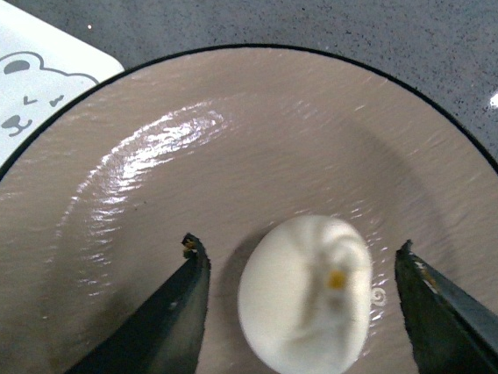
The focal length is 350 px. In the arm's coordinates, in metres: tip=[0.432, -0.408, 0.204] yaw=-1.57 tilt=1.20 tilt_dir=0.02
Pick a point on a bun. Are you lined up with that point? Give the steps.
Bun: pixel (303, 296)
Where the gripper would land if it went straight down: (295, 286)
Error right in the image ≈ 0.003 m
Error up in the image ≈ -0.003 m
Image right, in the arm's axes = (cos(yaw), sin(yaw)) = (cos(-1.57), sin(-1.57)) = (0.001, -1.000)
Image up, in the arm's axes = (-sin(yaw), cos(yaw)) = (1.000, 0.001)
Move = error right · image right + error up · image up = 0.003 · (0.001, -1.000) + (-0.003) · (1.000, 0.001) = (-0.003, -0.003) m
New position = tip + move = (0.432, -0.408) + (-0.003, -0.003) = (0.429, -0.411) m
Distance to move = √((-0.003)² + (-0.003)²) = 0.004 m
Lined up (within 0.02 m)? 0.004 < 0.02, so yes
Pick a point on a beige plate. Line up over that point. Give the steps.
Beige plate: pixel (249, 130)
Where the gripper would land if it went straight down: (295, 286)
Error right in the image ≈ -0.019 m
Error up in the image ≈ 0.092 m
Image right, in the arm's axes = (cos(yaw), sin(yaw)) = (cos(-1.57), sin(-1.57)) = (0.001, -1.000)
Image up, in the arm's axes = (-sin(yaw), cos(yaw)) = (1.000, 0.001)
Move = error right · image right + error up · image up = -0.019 · (0.001, -1.000) + 0.092 · (1.000, 0.001) = (0.092, 0.019) m
New position = tip + move = (0.432, -0.408) + (0.092, 0.019) = (0.524, -0.389) m
Distance to move = √(0.092² + 0.019²) = 0.094 m
Lined up to begin with (within 0.02 m)? 0.094 ≥ 0.02, so no
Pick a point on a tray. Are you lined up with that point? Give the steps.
Tray: pixel (27, 86)
Where the gripper would land if it went straight down: (295, 286)
Error right in the image ≈ -0.180 m
Error up in the image ≈ 0.161 m
Image right, in the arm's axes = (cos(yaw), sin(yaw)) = (cos(-1.57), sin(-1.57)) = (0.001, -1.000)
Image up, in the arm's axes = (-sin(yaw), cos(yaw)) = (1.000, 0.001)
Move = error right · image right + error up · image up = -0.180 · (0.001, -1.000) + 0.161 · (1.000, 0.001) = (0.161, 0.180) m
New position = tip + move = (0.432, -0.408) + (0.161, 0.180) = (0.593, -0.228) m
Distance to move = √(0.161² + 0.180²) = 0.241 m
Lined up (within 0.02 m)? 0.241 ≥ 0.02, so no
